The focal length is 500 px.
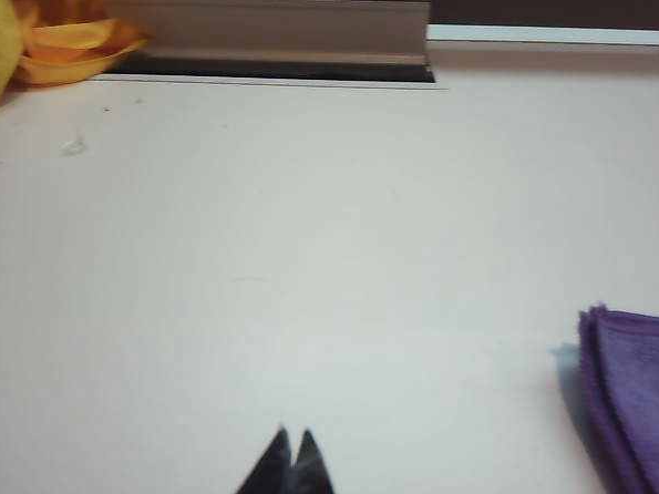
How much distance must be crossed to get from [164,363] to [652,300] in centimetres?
26.2

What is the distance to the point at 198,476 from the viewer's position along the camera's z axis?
20.1cm

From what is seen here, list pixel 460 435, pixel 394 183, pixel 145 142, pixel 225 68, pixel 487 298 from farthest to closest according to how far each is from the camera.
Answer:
pixel 225 68, pixel 145 142, pixel 394 183, pixel 487 298, pixel 460 435

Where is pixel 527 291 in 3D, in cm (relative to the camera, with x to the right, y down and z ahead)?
(11.2, 2.5, 28.2)

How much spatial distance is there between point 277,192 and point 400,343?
6.20 inches

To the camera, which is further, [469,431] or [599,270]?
[599,270]

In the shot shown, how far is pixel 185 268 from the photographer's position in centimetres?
29.6

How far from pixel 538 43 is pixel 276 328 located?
54.2 centimetres

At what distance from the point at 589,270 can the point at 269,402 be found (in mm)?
202

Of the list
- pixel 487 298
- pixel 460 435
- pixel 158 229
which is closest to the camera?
pixel 460 435

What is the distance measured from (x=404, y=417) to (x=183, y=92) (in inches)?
15.74

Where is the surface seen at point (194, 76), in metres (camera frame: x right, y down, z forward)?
(-0.141, -0.177, 0.531)

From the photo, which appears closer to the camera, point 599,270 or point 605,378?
point 605,378

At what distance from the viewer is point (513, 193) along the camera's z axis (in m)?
0.361

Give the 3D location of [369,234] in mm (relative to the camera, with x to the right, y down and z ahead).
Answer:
(26, -8, 323)

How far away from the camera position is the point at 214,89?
0.505 meters

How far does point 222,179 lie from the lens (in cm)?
37.3

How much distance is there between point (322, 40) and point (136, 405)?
0.479 meters

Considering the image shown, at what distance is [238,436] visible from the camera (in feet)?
0.700

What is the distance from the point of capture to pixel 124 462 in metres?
0.205

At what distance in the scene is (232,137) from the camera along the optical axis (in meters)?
0.426

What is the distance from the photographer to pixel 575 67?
0.555 m

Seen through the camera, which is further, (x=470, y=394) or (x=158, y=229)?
(x=158, y=229)
